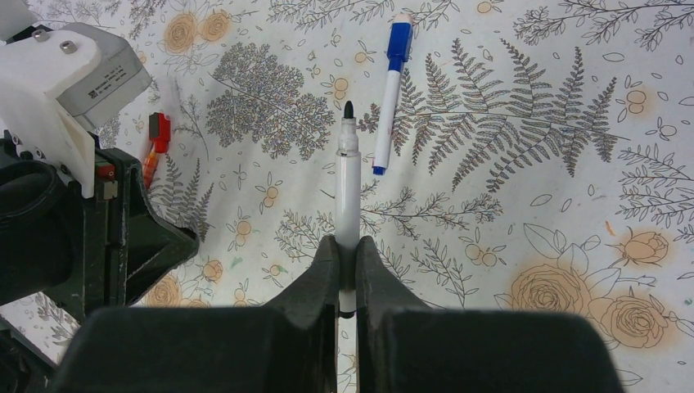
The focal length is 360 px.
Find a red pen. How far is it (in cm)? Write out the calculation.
Position in the image: (159, 124)
Edge pixels: (153, 178), (161, 113)
Size in the image = sqrt((161 - 153)^2 + (178 - 113)^2) = 65 px
True size ≈ 5.8 cm
Distance = focal length * true size / size in the image = 360 * 5.8 / 65 = 32.1 cm
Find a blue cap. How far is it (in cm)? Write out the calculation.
Position in the image: (401, 30)
Edge pixels: (394, 70), (403, 22)
Size in the image = sqrt((403 - 394)^2 + (70 - 22)^2) = 49 px
True size ≈ 3.2 cm
Distance = focal length * true size / size in the image = 360 * 3.2 / 49 = 23.5 cm
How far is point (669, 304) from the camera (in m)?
0.181
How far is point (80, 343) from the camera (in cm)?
3.3
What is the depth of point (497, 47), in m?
0.226
